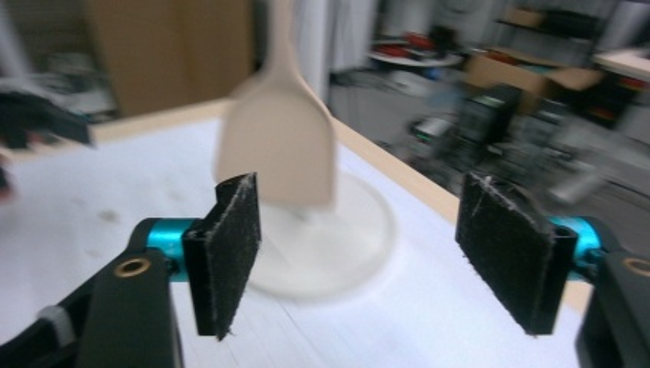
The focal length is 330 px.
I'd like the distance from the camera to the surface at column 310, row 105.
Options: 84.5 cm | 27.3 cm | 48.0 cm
27.3 cm
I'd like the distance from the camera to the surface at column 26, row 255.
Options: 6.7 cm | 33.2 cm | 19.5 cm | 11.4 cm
33.2 cm
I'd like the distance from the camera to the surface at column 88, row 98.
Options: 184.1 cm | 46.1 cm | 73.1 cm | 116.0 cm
184.1 cm
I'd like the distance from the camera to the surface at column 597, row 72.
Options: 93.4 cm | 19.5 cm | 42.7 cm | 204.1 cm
204.1 cm
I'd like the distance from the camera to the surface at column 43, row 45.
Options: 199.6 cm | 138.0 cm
199.6 cm
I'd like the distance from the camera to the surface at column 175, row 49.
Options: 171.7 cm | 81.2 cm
171.7 cm
